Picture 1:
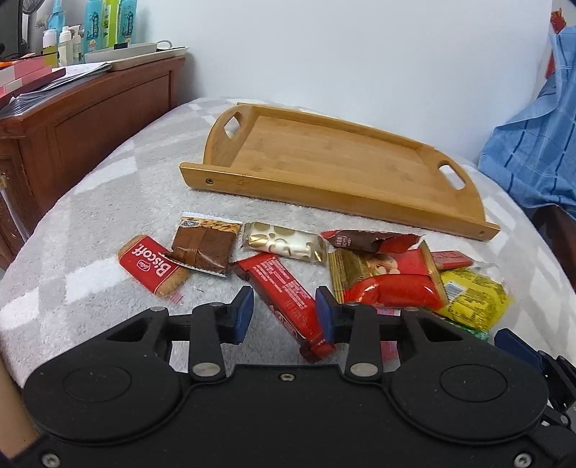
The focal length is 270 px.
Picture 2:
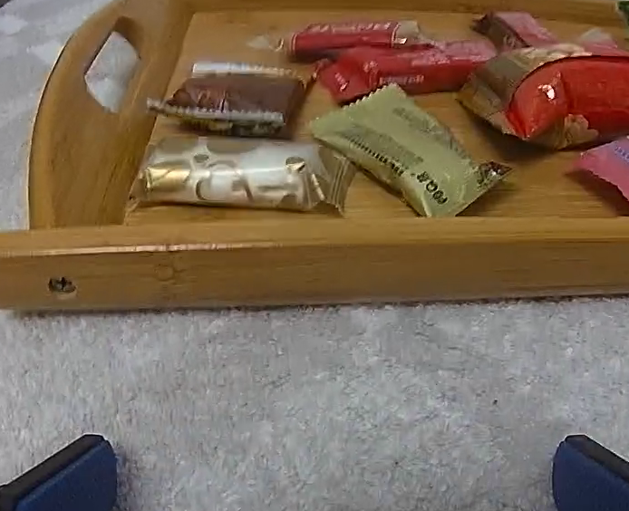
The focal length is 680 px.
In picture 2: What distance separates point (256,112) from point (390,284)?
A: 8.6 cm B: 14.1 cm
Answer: A
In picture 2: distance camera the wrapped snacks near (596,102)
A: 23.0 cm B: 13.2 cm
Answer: A
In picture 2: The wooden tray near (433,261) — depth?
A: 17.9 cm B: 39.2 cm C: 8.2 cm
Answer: A
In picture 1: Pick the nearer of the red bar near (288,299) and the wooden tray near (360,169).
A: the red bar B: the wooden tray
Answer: A
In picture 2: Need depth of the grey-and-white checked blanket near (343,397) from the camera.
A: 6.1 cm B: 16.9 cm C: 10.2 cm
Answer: B
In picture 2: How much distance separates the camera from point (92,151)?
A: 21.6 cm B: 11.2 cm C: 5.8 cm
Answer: A
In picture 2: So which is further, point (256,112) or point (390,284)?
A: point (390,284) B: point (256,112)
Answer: B
